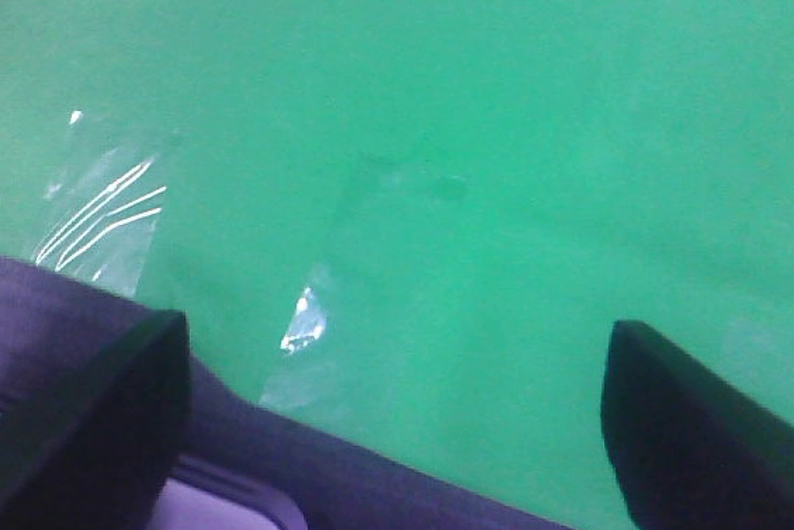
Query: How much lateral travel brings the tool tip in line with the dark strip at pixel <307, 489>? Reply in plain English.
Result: Centering the tool tip on the dark strip at pixel <307, 489> calls for a sideways translation of 42 millimeters to the left.
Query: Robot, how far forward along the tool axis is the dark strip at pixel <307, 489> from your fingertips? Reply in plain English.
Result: In the gripper's forward direction, the gap from the tips to the dark strip at pixel <307, 489> measures 154 millimeters.
